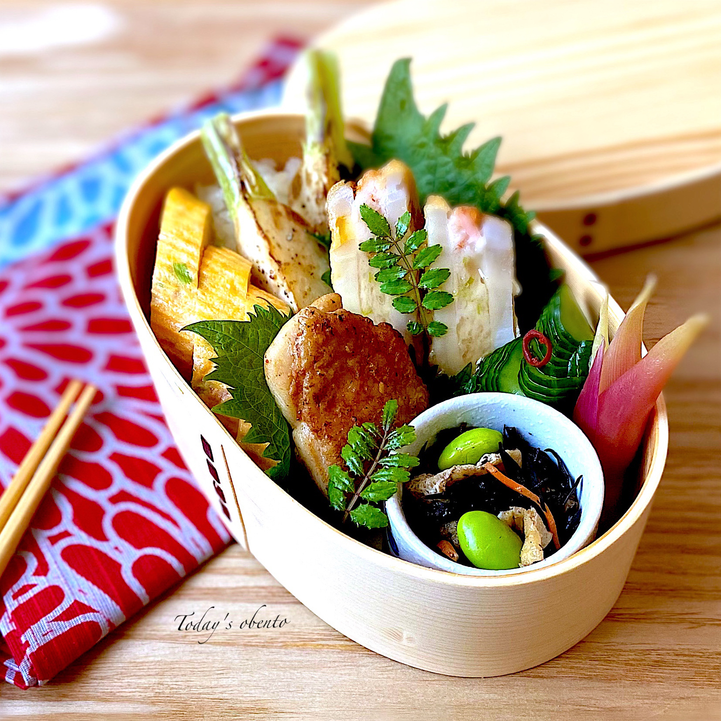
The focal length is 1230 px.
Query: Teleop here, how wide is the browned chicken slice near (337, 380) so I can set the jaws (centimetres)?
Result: around 4.7 cm
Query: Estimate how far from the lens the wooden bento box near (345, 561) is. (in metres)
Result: around 0.332 m
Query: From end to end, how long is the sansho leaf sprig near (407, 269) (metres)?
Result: around 0.044 m
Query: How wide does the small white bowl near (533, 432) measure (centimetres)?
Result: around 6.0 cm
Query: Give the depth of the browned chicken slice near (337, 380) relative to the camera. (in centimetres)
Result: around 34.7 cm
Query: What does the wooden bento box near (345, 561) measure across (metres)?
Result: around 0.123 m
